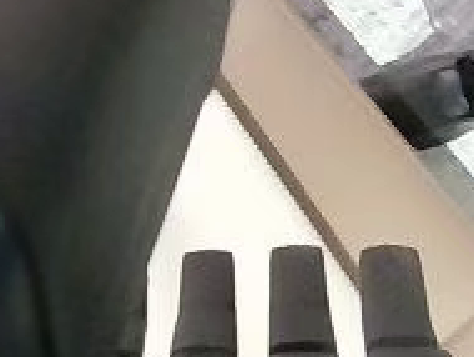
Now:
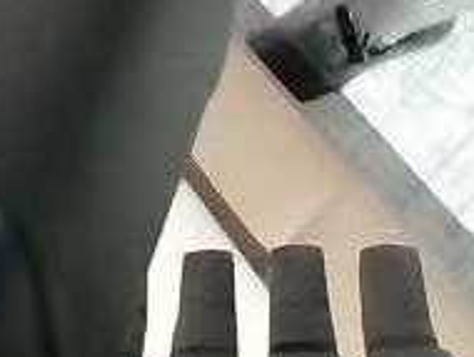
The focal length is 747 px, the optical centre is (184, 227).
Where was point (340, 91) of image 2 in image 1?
[452, 153]
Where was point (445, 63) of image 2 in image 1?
out of view
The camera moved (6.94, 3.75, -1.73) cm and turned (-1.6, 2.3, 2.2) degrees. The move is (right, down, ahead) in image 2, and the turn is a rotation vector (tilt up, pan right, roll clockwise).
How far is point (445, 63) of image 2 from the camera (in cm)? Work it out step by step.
Same point in image 1: out of view, so can't triangulate
Depth ≈ 68.6 cm
